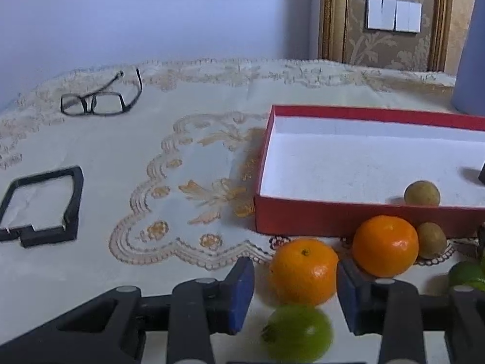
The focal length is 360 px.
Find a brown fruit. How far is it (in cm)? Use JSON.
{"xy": [431, 239], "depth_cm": 23.7}
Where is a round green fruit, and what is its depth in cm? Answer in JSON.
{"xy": [299, 334], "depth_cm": 15.7}
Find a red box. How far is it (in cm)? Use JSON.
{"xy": [423, 216], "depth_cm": 25.0}
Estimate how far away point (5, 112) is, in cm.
49.0
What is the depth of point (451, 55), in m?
1.05
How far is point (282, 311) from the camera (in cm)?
16.8
